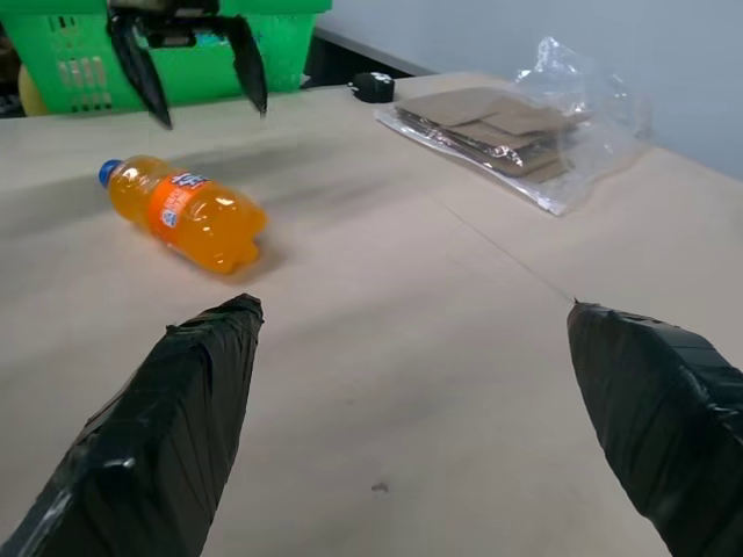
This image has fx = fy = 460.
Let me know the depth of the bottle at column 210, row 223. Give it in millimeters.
312 millimeters

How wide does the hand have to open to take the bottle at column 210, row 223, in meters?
0.053 meters

